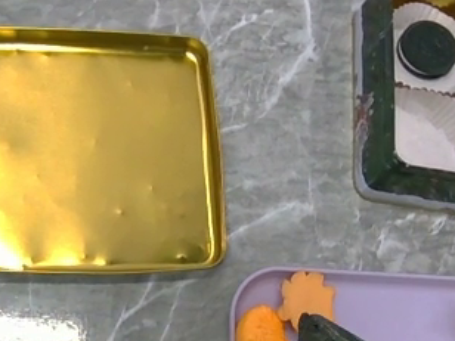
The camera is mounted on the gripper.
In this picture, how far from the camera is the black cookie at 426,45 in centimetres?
44.2 cm.
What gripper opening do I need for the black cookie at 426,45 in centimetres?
4.5 cm.
